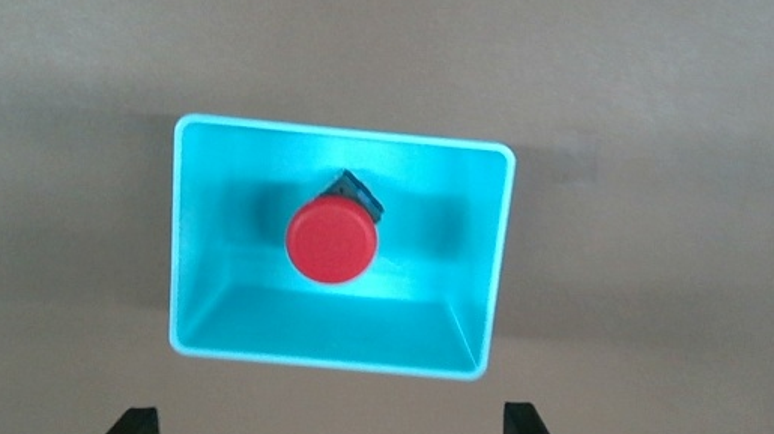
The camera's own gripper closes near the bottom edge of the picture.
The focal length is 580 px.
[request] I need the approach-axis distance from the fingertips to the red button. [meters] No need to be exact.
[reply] 0.09
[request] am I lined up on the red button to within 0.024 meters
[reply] nope
